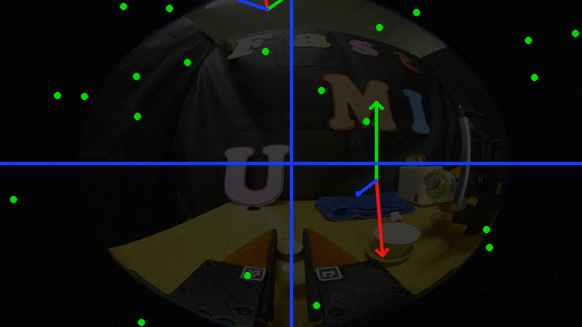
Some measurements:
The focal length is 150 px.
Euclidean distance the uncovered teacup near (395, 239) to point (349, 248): 10.0 centimeters
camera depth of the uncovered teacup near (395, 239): 16.3 centimeters
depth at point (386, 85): 52.5 centimeters
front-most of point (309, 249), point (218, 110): Point (309, 249)
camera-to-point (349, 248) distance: 23.0 centimeters
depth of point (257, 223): 38.2 centimeters
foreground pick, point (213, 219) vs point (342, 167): Point (213, 219)
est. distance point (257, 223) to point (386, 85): 91.2 centimeters
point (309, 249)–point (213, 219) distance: 39.5 centimeters
